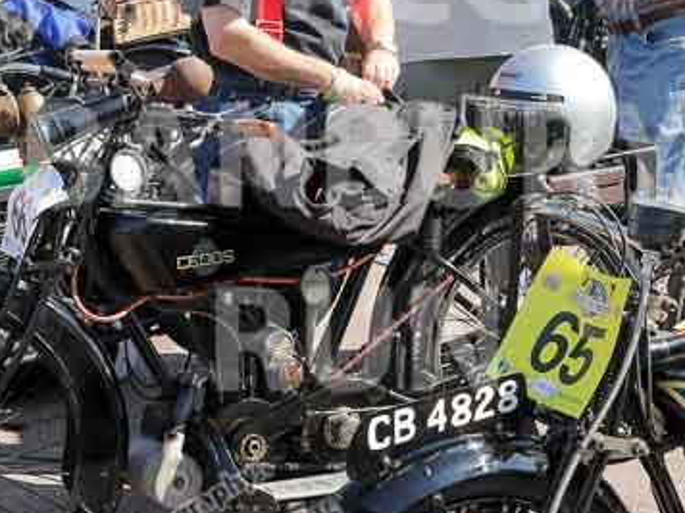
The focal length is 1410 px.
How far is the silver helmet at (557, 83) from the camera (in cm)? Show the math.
Opposite edges: (513, 53), (607, 151)
Actual size ≈ 30.9 cm
Size in the image = √((607 − 513)² + (151 − 53)²) = 136 px
Distance = focal length × actual size ÷ size in the image = 1410 × 30.9 ÷ 136 = 320.4 cm
